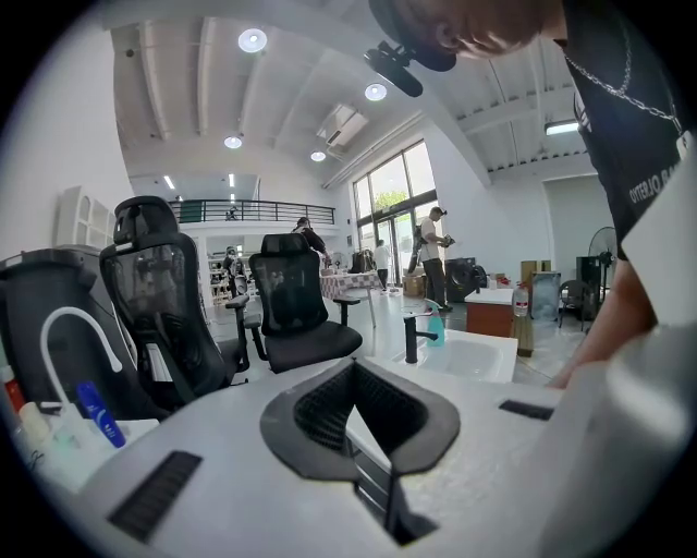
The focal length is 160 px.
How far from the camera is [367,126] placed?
4335 mm

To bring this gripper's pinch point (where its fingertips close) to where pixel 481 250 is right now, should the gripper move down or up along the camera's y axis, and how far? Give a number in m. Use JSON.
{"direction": "up", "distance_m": 0.666}

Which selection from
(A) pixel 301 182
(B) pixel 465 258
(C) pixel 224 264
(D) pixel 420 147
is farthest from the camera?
(A) pixel 301 182

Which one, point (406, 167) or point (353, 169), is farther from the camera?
point (353, 169)

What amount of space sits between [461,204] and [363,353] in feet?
12.781

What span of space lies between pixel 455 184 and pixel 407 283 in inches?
108.43

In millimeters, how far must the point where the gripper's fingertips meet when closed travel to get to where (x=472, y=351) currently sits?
722

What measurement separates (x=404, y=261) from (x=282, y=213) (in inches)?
193.22

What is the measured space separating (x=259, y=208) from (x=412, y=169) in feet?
18.334

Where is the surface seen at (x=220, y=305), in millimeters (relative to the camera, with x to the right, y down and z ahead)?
(-4190, 923, 4541)

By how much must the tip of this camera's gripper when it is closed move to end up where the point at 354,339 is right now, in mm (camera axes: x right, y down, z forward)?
(22, 294, 776)

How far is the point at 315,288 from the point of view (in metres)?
1.241

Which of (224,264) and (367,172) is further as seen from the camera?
(367,172)

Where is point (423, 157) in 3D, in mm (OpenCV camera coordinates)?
(2181, -3544, 3985)

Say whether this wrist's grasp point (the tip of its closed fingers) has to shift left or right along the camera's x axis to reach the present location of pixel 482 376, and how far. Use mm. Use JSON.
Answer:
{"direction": "right", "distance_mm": 440}

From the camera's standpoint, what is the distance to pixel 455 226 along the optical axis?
3.461 meters

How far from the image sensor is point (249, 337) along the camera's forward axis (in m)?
2.018

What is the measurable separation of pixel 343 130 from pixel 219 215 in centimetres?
521.2

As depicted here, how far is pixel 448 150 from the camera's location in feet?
10.196

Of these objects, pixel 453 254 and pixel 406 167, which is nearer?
pixel 453 254

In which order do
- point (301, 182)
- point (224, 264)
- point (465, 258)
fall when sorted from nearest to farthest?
point (465, 258) < point (224, 264) < point (301, 182)

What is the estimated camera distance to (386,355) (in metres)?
1.499

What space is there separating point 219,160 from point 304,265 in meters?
6.979

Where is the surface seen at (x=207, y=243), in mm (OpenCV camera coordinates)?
(-5412, -1299, 5096)

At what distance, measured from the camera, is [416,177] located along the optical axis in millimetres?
4313

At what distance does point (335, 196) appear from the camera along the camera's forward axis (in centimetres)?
689.0

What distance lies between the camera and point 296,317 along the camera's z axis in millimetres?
1142
